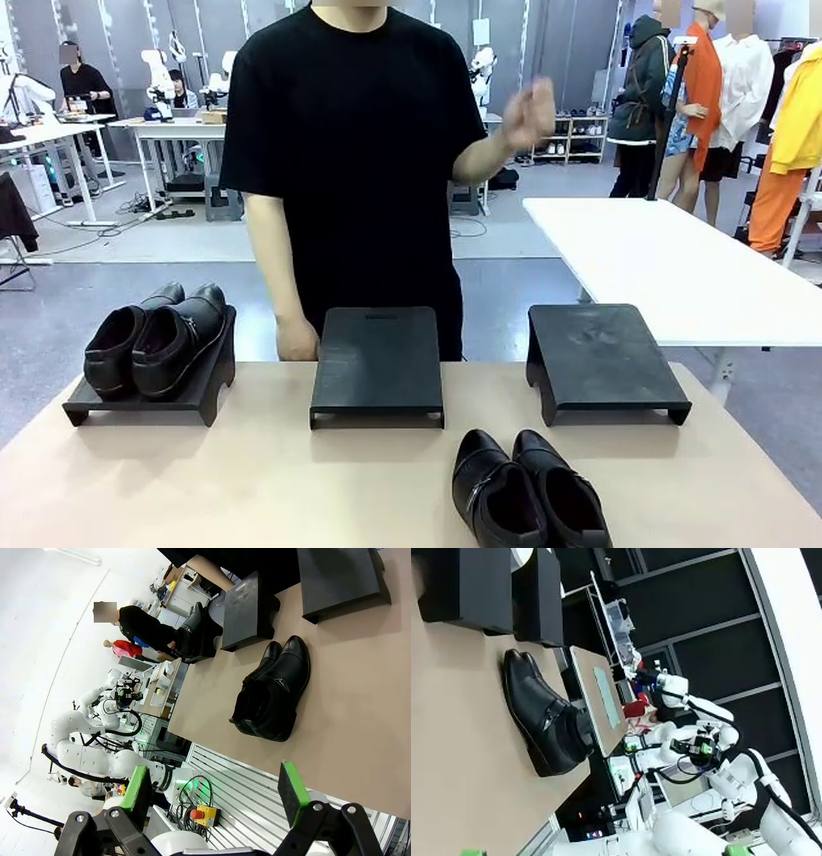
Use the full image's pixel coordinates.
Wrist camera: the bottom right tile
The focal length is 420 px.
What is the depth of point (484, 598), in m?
0.63
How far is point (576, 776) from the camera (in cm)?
109.1
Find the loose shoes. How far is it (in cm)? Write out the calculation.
Pixel: (542, 711)
Edges: (515, 721), (565, 698)
Apparent size = sqrt((565 - 515)^2 + (721 - 698)^2) = 55 px
Physical size: about 11.2 cm
Distance from the camera = focal length * physical size / apparent size = 420 * 11.2 / 55 = 85.5 cm
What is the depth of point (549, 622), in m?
0.99
